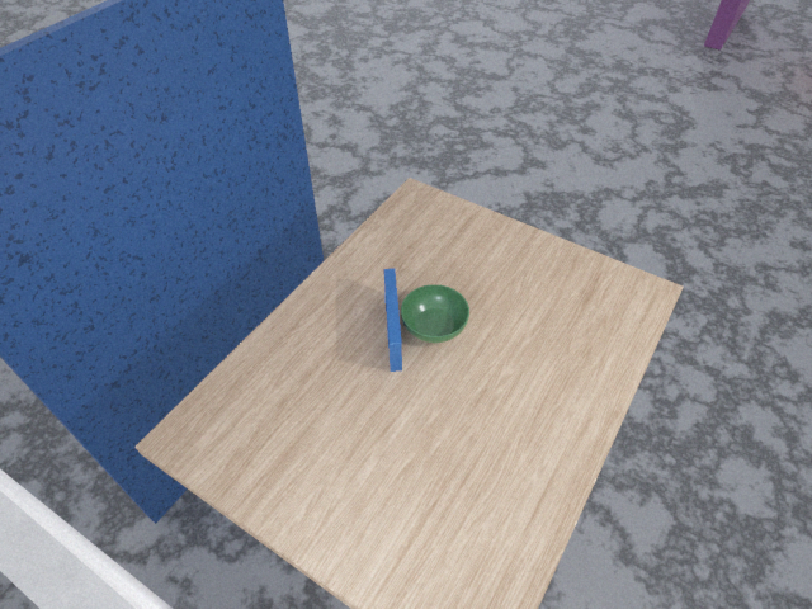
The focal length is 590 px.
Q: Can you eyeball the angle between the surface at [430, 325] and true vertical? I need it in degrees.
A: ~90 deg
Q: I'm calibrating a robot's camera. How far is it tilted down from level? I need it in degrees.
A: ~50 deg
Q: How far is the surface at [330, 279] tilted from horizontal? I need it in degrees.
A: ~0 deg
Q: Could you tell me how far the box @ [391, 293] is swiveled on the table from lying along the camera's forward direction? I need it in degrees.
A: ~4 deg
